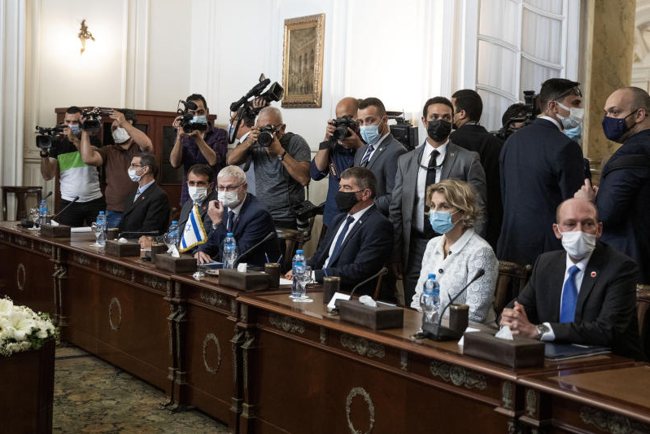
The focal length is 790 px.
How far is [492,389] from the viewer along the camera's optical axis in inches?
95.8

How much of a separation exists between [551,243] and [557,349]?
126 cm

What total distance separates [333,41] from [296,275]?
3.94 meters

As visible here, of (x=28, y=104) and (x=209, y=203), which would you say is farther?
(x=28, y=104)

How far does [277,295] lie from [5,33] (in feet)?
19.0

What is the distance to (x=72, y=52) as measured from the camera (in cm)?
846

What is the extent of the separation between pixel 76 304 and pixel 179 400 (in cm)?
155

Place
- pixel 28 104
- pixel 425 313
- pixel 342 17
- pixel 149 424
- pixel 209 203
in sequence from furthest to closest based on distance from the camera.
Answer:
pixel 28 104 → pixel 342 17 → pixel 209 203 → pixel 149 424 → pixel 425 313

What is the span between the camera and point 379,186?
4669 millimetres

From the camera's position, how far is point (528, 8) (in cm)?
578

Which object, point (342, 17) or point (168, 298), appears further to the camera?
point (342, 17)

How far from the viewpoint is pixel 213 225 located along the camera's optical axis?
4795 millimetres

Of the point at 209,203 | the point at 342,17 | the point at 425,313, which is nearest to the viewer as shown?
the point at 425,313

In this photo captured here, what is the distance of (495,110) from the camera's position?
5673mm

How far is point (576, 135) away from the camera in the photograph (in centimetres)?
409

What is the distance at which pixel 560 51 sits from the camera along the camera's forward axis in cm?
599

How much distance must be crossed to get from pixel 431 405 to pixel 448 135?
1917mm

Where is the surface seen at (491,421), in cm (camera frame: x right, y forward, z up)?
(51, 243, -63)

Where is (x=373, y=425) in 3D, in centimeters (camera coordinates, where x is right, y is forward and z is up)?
(18, 287, -76)

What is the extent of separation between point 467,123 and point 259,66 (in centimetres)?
398

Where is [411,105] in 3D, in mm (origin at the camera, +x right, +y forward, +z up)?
(683, 6228, 884)

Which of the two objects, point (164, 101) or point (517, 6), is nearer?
point (517, 6)

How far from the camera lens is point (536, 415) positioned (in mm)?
2288
